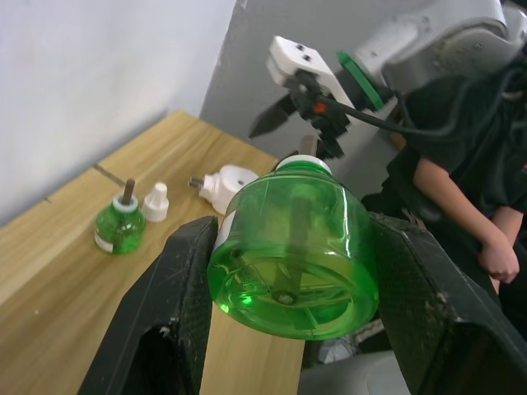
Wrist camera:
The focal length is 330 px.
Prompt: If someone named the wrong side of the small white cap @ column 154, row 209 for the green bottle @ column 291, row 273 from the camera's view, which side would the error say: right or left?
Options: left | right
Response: left

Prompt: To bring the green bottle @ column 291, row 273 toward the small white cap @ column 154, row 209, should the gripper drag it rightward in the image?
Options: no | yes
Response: no

